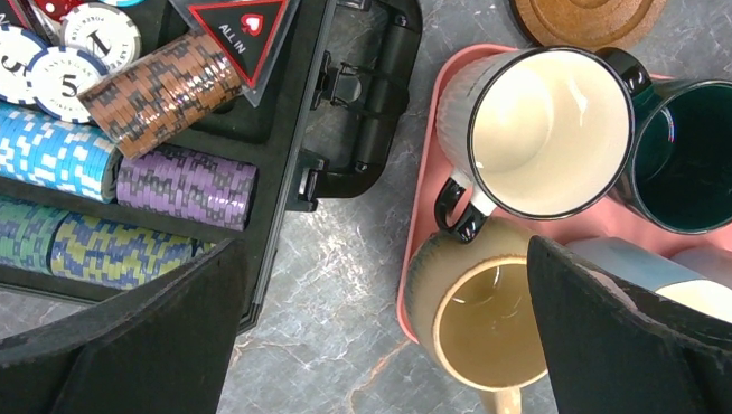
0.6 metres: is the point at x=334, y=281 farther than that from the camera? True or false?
false
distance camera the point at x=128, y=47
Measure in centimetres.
about 25.6 centimetres
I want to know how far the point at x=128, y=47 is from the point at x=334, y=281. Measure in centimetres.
about 19.9 centimetres
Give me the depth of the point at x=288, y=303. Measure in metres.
about 0.360 metres
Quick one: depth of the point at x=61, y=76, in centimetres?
about 25.3 centimetres
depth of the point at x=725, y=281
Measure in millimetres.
about 308 millimetres
